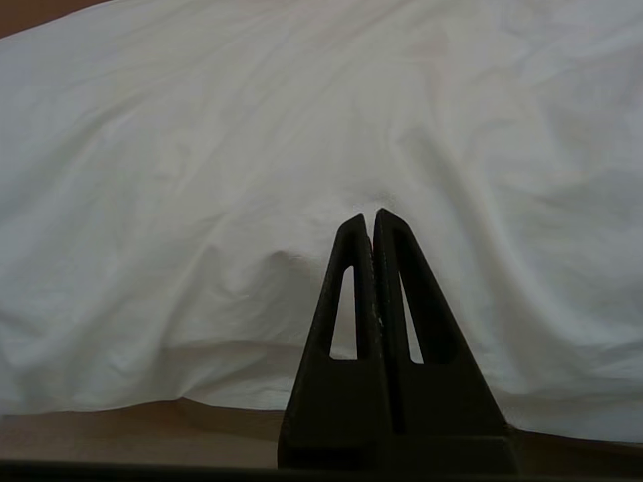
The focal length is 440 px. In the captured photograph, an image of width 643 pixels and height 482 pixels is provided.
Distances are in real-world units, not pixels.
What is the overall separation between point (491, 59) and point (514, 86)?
0.079 meters

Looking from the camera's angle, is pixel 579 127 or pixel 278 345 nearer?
pixel 579 127

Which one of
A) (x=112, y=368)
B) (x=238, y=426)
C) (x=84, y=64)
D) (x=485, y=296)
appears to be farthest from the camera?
(x=238, y=426)

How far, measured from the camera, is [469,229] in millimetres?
283

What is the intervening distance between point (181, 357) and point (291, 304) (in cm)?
12.0

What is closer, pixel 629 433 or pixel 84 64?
pixel 629 433

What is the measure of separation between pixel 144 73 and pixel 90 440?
677 millimetres

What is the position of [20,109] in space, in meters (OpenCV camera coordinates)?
(-0.275, -0.120, 0.400)

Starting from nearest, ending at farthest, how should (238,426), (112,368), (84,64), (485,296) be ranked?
(485,296)
(112,368)
(84,64)
(238,426)

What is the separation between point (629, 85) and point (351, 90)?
0.194 m

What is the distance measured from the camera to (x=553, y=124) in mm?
308

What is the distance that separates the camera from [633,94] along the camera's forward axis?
0.934 ft

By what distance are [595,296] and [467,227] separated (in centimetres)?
8.9

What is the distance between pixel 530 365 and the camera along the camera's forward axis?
0.290 metres

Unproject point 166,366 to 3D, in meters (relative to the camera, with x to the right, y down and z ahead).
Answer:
(-0.130, 0.106, 0.366)

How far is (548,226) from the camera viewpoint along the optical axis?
276 millimetres

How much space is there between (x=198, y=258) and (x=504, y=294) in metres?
0.208

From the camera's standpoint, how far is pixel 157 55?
45.3cm

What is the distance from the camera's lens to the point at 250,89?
14.17 inches

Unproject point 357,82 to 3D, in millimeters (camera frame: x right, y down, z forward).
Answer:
(27, -117, 321)

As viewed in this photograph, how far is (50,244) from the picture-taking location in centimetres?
36.7

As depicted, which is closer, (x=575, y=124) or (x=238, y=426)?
(x=575, y=124)

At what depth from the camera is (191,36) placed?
484 mm
